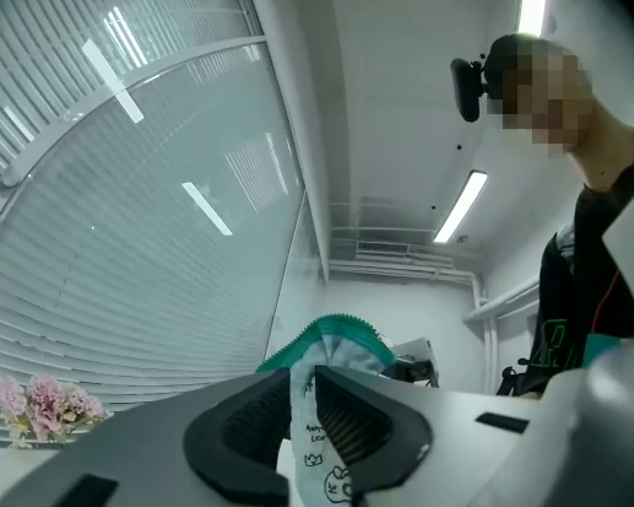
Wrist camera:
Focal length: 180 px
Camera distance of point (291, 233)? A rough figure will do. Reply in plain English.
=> Maybe 1.3 m.
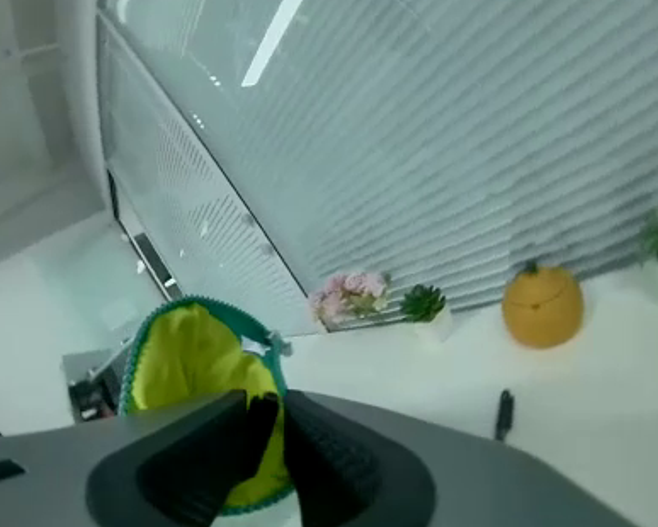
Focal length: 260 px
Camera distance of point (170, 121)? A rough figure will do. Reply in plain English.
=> Maybe 0.7 m.
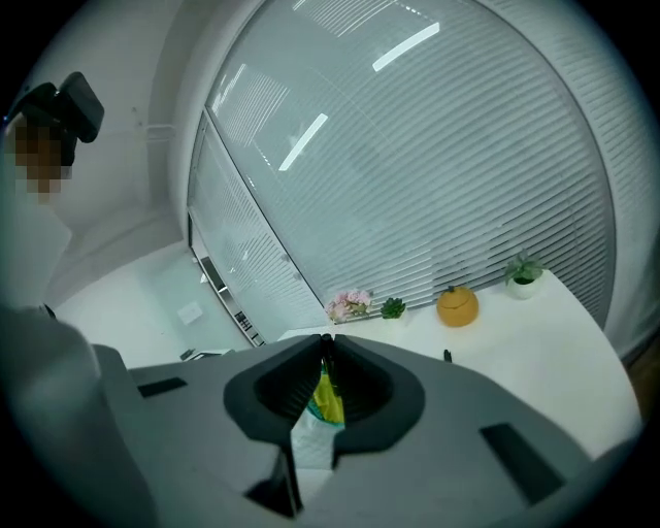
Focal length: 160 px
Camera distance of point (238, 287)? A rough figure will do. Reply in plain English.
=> Maybe 1.2 m.
